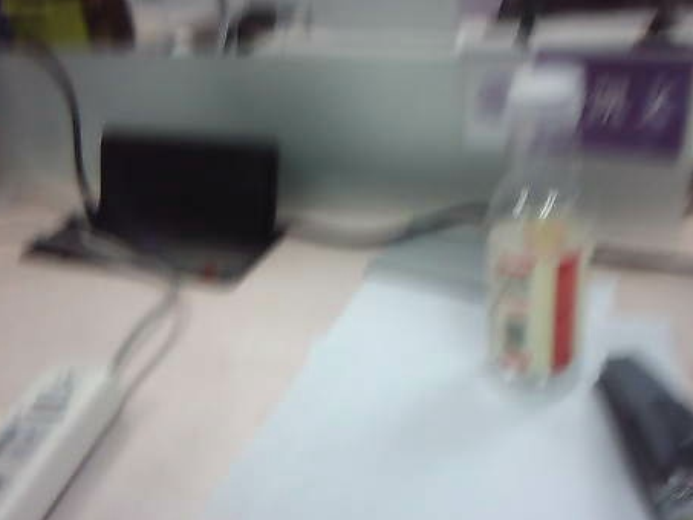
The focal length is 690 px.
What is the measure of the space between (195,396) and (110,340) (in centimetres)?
12.0

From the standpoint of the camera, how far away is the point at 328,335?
556 mm

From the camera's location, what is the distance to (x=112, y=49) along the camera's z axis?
75.2 centimetres

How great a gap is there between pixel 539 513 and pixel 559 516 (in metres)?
0.011

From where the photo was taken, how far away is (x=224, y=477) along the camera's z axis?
439 mm

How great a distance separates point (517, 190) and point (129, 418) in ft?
1.023

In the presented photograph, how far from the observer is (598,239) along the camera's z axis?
62.4cm

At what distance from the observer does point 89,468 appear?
462 millimetres

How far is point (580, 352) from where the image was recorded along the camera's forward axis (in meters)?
0.459

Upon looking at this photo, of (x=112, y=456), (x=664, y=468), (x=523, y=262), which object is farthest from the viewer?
(x=112, y=456)

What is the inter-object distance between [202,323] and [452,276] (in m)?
0.217

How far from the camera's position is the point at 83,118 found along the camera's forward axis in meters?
0.819

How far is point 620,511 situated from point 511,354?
0.116m

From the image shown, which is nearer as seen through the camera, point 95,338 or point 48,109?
point 95,338

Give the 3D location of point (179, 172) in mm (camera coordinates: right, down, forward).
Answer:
(-175, -92, 752)

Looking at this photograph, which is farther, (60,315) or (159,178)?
(159,178)

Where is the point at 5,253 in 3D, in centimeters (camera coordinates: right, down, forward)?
(-35.6, -0.6, 75.5)

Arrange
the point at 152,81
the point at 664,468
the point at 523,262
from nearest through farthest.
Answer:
the point at 664,468 → the point at 523,262 → the point at 152,81

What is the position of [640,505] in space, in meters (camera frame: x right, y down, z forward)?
(0.164, 0.137, 0.377)

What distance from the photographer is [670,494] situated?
14.39 inches

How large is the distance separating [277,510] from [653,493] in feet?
0.702

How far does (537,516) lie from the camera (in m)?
0.381
